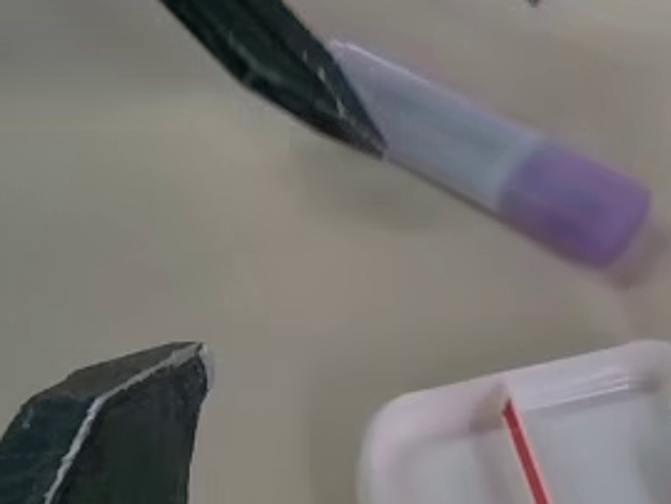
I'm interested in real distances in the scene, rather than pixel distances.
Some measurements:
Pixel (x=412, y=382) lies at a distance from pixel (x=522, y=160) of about 6.9 centimetres.
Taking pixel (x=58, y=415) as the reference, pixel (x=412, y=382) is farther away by 16.9 centimetres.
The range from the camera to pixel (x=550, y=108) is 29.8 centimetres.
